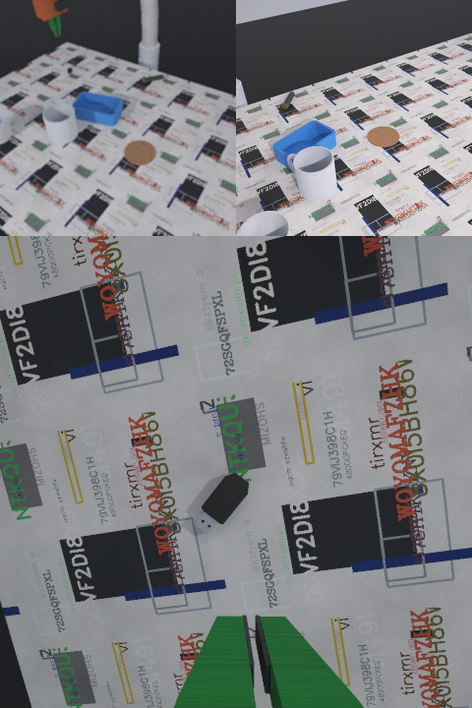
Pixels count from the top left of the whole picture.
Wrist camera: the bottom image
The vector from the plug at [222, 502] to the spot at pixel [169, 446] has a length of 0.051 metres.
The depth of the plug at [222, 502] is 0.264 metres.
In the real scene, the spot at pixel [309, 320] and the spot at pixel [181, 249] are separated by 0.090 metres, point to point.
